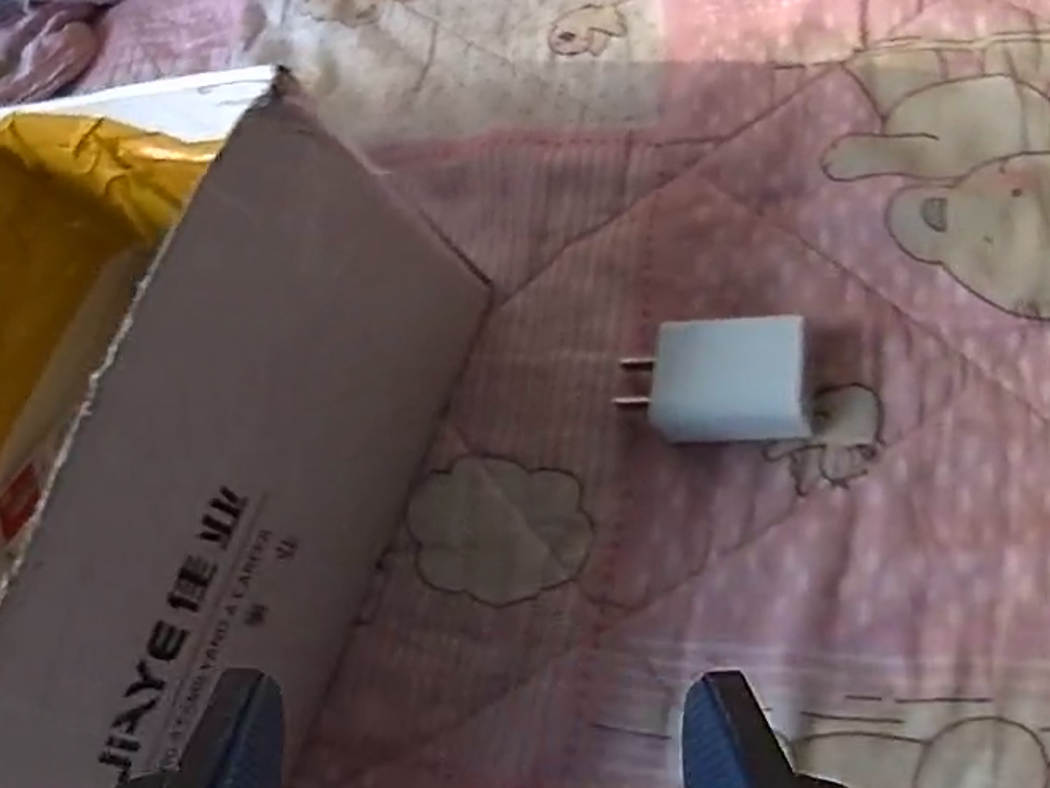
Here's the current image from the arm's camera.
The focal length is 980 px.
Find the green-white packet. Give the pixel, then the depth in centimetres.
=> can't see any green-white packet
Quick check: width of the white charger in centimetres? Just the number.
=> 3.4
